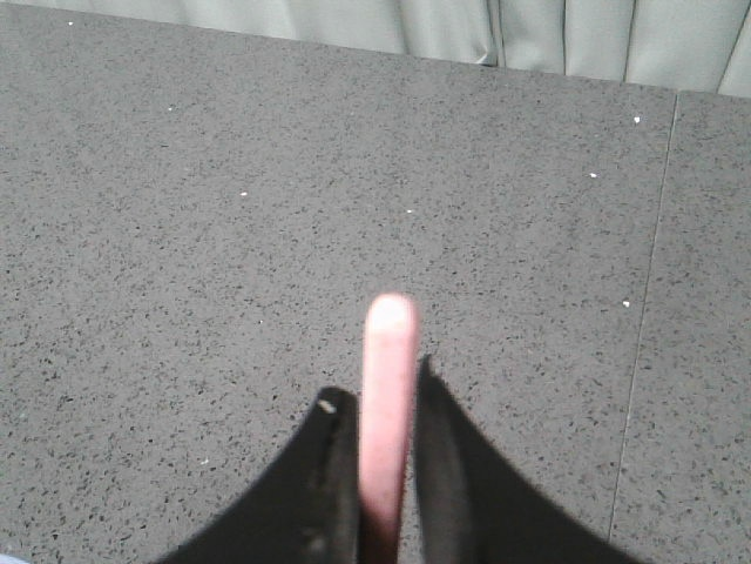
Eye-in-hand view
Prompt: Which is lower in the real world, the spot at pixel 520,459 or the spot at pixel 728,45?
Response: The spot at pixel 520,459

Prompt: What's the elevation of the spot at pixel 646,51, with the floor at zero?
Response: 0.028 meters

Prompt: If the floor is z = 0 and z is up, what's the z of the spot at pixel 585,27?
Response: 0.043 meters

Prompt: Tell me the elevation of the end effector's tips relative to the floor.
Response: 0.167 meters

